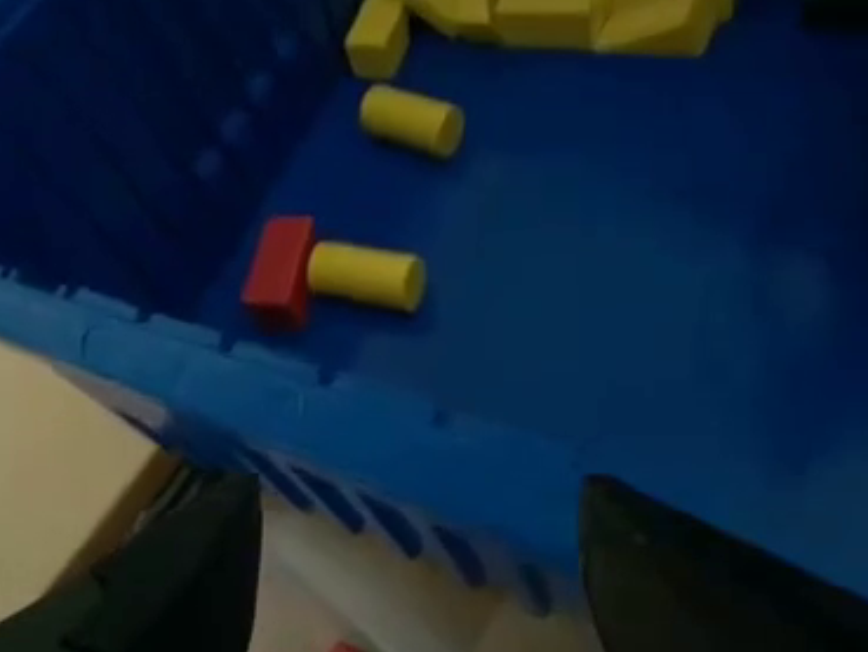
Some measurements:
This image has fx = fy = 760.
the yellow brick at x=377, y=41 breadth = 1.5 inches.
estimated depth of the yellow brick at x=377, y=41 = 19.4 inches.
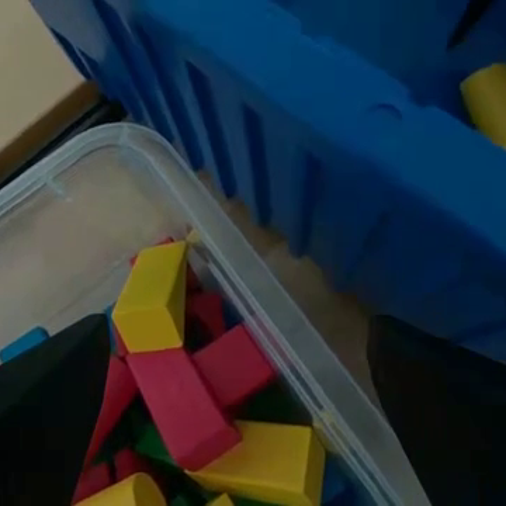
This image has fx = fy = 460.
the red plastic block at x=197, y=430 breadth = 1.1 inches.
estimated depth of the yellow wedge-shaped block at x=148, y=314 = 8.4 inches.
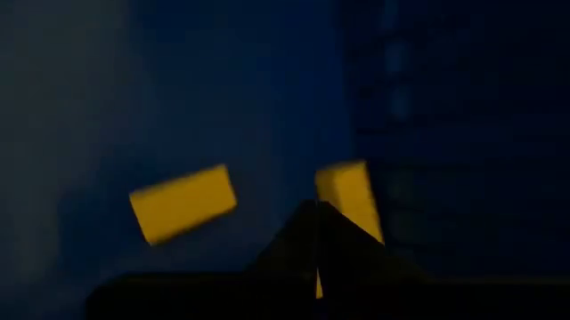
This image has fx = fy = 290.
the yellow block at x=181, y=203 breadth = 1.2 inches.
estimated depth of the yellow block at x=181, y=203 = 7.0 inches.
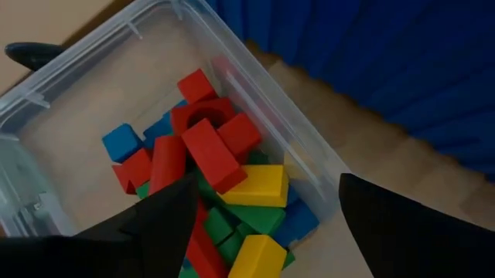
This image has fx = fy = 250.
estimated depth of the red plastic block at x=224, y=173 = 8.3 inches.
